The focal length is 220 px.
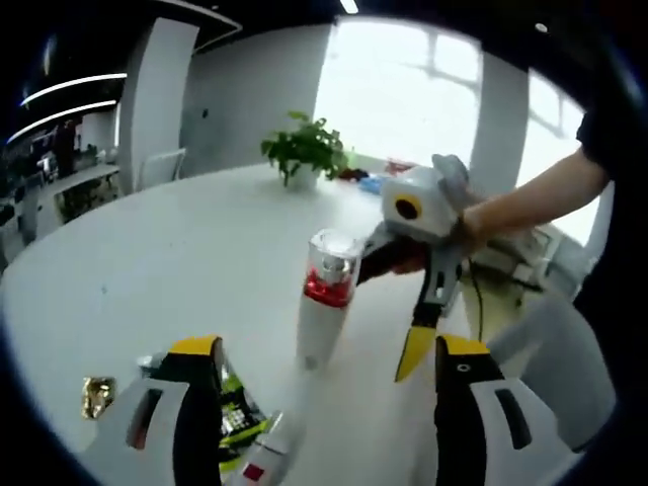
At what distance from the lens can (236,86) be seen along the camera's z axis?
2186 millimetres

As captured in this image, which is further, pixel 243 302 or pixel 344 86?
pixel 344 86

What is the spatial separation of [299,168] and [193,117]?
3.055m

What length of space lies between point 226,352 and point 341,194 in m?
0.832

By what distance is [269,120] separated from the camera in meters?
2.318

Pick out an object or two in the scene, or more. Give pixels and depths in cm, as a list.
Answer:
- white table (153,264): 31.5 cm

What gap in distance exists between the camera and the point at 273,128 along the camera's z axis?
7.705ft

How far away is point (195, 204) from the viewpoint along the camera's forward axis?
0.606 m

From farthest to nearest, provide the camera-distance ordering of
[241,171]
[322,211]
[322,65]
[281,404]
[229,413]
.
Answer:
[322,65] > [241,171] > [322,211] > [281,404] > [229,413]

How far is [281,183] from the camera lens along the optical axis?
96.9cm

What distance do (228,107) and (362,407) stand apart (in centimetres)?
330.3

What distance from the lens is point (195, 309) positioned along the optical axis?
0.262 m

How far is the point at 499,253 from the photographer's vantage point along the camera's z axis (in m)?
1.925

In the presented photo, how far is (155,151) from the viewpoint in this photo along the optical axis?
5.895 ft

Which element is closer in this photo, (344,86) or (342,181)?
(342,181)

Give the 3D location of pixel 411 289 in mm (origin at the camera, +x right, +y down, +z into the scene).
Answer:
(163, 92, 403)

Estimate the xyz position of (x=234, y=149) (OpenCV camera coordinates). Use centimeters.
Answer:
(-131.3, -128.9, 258.4)

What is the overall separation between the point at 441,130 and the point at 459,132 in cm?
20.1
